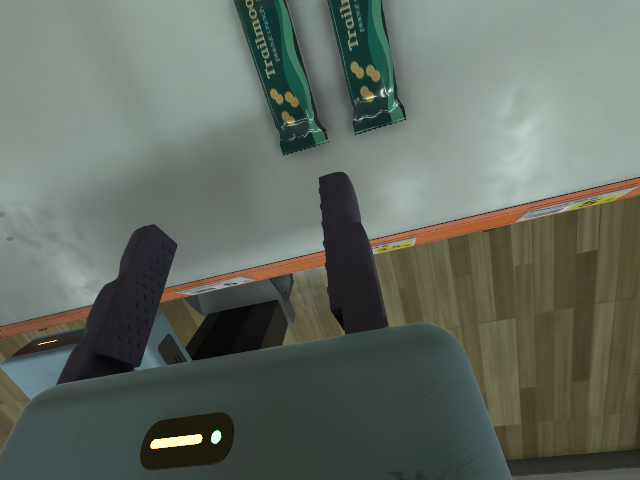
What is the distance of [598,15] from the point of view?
0.17 meters

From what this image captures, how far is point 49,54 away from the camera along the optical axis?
196 mm

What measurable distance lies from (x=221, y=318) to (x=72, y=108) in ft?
3.09

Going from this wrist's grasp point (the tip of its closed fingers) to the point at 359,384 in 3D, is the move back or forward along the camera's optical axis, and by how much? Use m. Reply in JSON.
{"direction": "back", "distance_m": 0.066}

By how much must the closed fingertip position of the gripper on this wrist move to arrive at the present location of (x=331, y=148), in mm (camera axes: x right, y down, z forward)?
(7, -45, 88)

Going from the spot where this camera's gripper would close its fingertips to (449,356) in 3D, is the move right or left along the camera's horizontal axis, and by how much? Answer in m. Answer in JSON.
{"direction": "right", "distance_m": 0.021}

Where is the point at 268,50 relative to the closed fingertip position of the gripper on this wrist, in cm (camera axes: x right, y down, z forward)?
(-3.1, -9.2, 5.6)

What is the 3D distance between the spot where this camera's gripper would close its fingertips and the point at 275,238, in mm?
127

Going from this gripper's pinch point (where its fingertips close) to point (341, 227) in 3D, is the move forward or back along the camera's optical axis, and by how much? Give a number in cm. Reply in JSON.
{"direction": "back", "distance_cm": 2.6}

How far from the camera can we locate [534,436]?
5.285 ft

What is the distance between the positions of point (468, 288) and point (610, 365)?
81.3cm

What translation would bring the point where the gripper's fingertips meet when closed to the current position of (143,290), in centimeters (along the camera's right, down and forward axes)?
(-6.8, 3.8, -0.5)

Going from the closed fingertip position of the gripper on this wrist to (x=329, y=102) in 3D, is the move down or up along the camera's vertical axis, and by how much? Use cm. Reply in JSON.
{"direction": "up", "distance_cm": 7.1}

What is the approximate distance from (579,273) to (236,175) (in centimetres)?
150.7

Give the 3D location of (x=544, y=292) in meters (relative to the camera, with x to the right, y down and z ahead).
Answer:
(0.954, 0.223, 1.255)

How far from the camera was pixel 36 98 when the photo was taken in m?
0.21

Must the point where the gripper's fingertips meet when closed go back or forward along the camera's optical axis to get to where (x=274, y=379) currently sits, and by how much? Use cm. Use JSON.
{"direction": "back", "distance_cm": 6.1}

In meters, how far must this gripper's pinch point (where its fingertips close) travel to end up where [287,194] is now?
0.11

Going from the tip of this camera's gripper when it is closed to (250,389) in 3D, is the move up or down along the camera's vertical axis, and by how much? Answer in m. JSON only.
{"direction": "down", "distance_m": 0.048}

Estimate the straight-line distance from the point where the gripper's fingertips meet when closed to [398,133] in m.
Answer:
0.11
